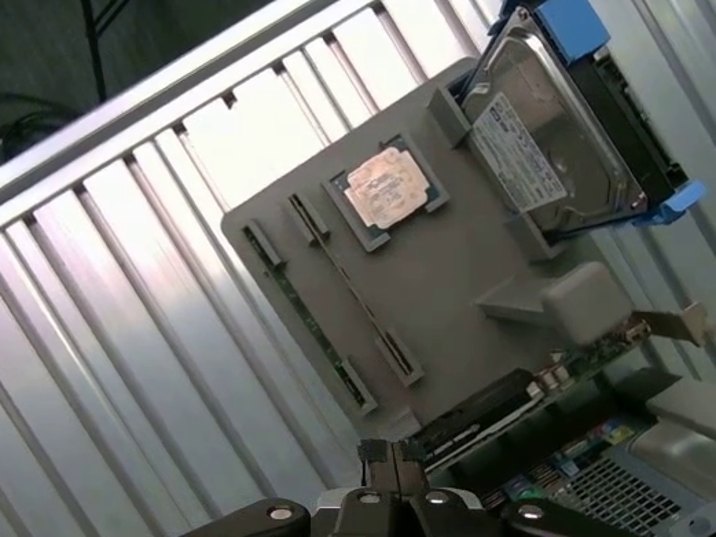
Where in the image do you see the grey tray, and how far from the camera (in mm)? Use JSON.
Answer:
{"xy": [476, 254], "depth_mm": 365}

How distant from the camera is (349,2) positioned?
1.244 feet

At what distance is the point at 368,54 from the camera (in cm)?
37.8

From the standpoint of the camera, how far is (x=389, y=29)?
379 millimetres

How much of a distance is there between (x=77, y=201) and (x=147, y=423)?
0.527 ft

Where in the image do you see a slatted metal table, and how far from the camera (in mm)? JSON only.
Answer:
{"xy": [105, 345], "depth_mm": 370}

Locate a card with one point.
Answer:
[594,350]

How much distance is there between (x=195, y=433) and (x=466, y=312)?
0.203 metres

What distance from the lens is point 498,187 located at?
0.355m

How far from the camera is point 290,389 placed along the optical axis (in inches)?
14.55

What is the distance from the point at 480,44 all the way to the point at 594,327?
23.5cm

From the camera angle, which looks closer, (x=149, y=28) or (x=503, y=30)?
(x=503, y=30)

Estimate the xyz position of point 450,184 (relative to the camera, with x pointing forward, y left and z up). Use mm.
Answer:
(365, -62, 56)

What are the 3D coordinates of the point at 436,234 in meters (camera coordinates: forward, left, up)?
(0.364, -0.053, 0.023)

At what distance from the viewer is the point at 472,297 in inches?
14.32

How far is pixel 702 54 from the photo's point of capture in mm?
383

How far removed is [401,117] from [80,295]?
0.251 meters

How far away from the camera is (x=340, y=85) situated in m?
0.378

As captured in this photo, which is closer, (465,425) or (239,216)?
(465,425)
